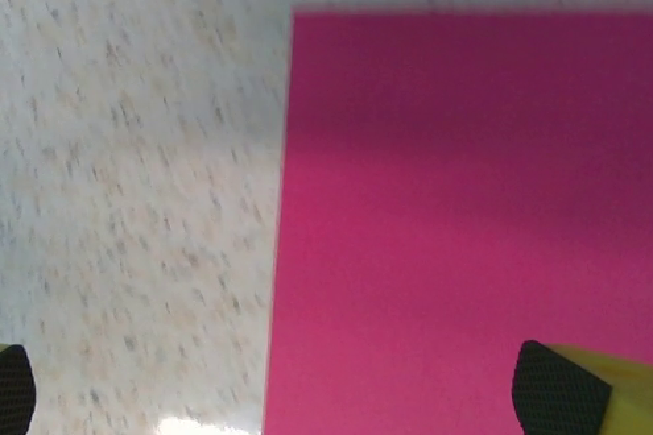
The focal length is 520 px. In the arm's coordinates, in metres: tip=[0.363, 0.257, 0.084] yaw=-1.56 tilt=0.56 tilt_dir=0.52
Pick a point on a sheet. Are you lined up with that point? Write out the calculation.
Sheet: pixel (488, 253)
Spot straight below the gripper: (340, 292)
Gap right in the picture ~ 0.043 m
Gap up in the picture ~ 0.014 m
Picture right, in the arm's axes = (cos(yaw), sin(yaw)) = (cos(-1.56), sin(-1.56)) = (0.011, -1.000)
Picture up, in the arm's axes = (-sin(yaw), cos(yaw)) = (1.000, 0.011)
Move = gap right * picture right + gap up * picture up = 0.043 * (0.011, -1.000) + 0.014 * (1.000, 0.011) = (0.014, -0.043) m
New position = tip + move = (0.363, 0.257) + (0.014, -0.043) = (0.377, 0.214) m
Length of the move = sqrt(0.014**2 + (-0.043)**2) = 0.045 m
Lined up (within 0.02 m)? 0.045 >= 0.02, so no
